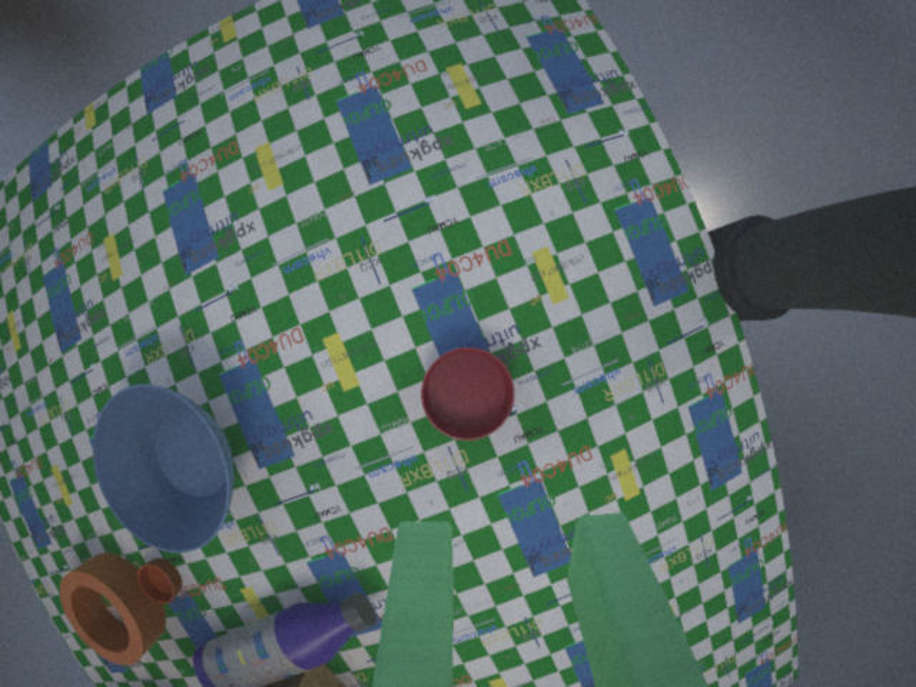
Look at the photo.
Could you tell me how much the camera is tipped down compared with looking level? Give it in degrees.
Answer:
88
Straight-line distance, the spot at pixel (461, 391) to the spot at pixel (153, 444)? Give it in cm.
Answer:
26.7
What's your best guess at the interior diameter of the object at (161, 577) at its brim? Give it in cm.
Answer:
3.8
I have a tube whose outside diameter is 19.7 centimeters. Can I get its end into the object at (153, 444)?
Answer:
no
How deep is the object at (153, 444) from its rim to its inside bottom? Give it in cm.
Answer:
5.6
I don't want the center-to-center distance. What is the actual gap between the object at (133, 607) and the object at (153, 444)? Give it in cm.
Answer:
9.3
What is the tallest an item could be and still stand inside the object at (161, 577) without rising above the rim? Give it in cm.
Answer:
1.4
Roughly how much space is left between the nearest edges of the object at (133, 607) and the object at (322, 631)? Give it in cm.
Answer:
5.0
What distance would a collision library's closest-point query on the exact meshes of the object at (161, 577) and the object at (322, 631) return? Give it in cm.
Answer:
4.9
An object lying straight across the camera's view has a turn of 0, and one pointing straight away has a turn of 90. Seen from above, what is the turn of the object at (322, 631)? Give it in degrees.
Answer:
32
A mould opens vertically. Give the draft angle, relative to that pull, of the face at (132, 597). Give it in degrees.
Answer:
0
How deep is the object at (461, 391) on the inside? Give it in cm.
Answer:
2.2
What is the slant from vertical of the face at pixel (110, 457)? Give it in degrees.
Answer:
21
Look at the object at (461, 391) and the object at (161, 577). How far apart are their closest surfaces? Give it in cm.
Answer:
28.6
